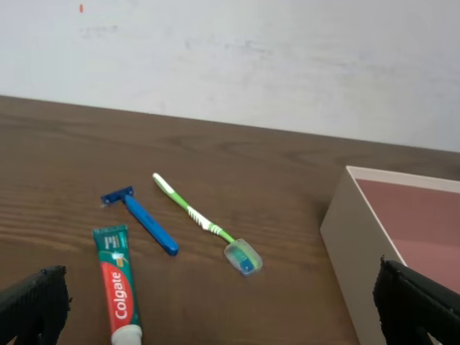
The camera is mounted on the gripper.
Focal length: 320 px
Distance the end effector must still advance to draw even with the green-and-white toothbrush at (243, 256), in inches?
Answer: Close to 6.9 in.
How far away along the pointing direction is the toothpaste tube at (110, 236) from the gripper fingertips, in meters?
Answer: Around 0.185 m forward.
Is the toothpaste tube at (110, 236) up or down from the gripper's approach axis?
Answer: In the gripper frame, pointing straight at the toothpaste tube at (110, 236) requires the gripper to move down.
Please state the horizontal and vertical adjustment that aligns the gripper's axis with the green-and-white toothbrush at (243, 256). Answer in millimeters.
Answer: It's 27 mm to the right and 147 mm down.
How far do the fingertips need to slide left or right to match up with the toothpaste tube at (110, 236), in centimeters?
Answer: Approximately 10.4 cm to the left.
